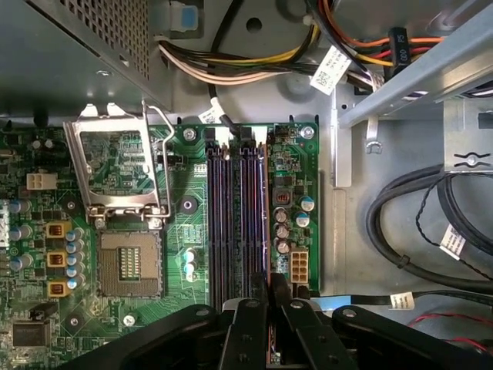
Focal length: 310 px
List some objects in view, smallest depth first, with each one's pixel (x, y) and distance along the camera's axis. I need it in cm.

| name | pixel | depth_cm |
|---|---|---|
| metal bracket | [461, 62] | 8.0 |
| black cable | [325, 27] | 13.9 |
| metal bracket | [467, 123] | 14.1 |
| metal bracket | [373, 144] | 15.6 |
| black cable | [447, 201] | 16.8 |
| black cable | [306, 42] | 17.4 |
| colorful wire bundle | [217, 68] | 18.1 |
| green motherboard | [71, 286] | 18.5 |
| black cable | [362, 300] | 18.5 |
| metal CPU socket bracket | [98, 208] | 18.6 |
| metal bracket | [340, 139] | 18.9 |
| black cable | [374, 231] | 19.4 |
| black cable | [227, 24] | 19.4 |

